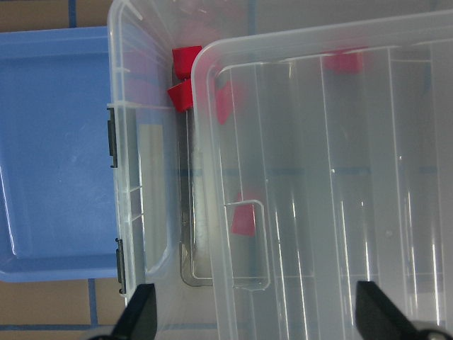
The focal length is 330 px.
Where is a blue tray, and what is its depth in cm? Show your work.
Location: (59, 229)
Endpoints: (58, 30), (58, 279)
Size in pixels = 279 − 30 = 249 px
Physical size ≈ 33.8 cm
Distance from the camera = focal length × physical size ÷ size in pixels = 330 × 33.8 ÷ 249 = 44.8 cm
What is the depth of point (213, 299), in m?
0.487
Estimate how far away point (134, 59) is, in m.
0.305
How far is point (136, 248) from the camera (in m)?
0.309
